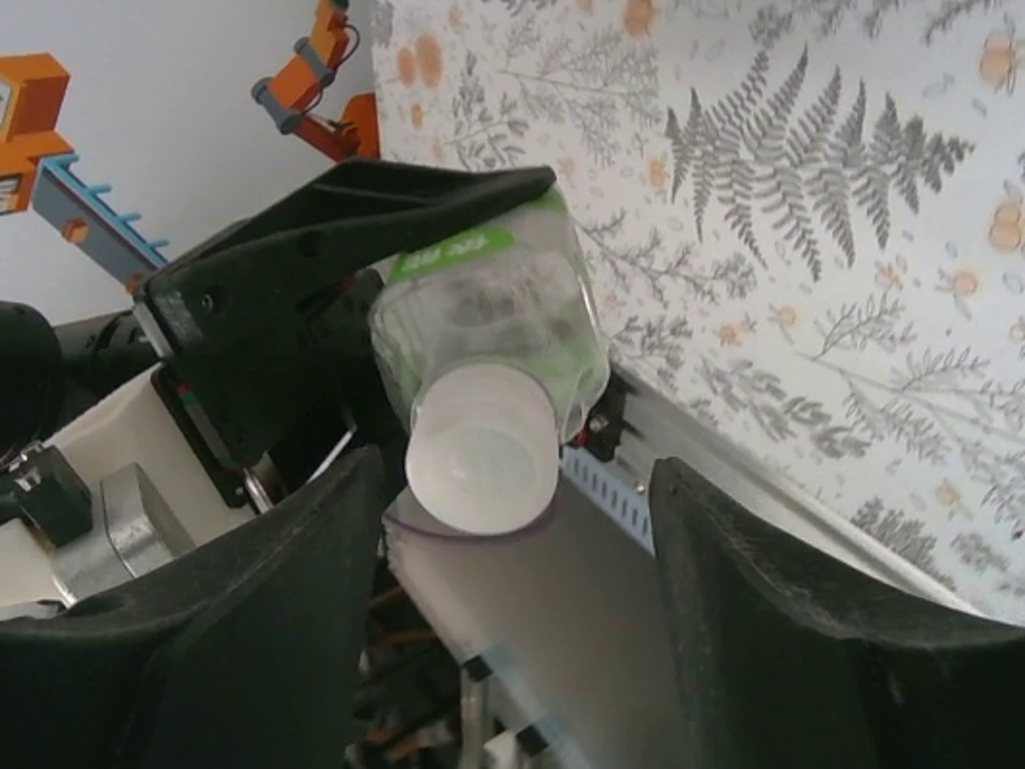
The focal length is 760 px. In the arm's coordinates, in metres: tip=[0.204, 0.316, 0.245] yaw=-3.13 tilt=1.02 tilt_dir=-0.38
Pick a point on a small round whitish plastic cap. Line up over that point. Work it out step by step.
Small round whitish plastic cap: pixel (480, 463)
Where the gripper would land: (540, 453)
Gap right in the picture ≈ -0.008 m
Gap up in the picture ≈ -0.004 m
Picture right, in the arm's axes = (cos(yaw), sin(yaw)) = (cos(-3.13), sin(-3.13)) = (-1.000, -0.012)
Picture up, in the arm's axes = (-sin(yaw), cos(yaw)) = (0.012, -1.000)
Move = gap right × picture right + gap up × picture up = -0.008 × (-1.000, -0.012) + (-0.004) × (0.012, -1.000) = (0.008, 0.004) m
Goal = tip + move = (0.204, 0.316) + (0.008, 0.004) = (0.212, 0.320) m
Length of the move = √(0.008² + 0.004²) = 0.009 m
Lined up already (within 0.02 m)? 0.009 < 0.02, so yes
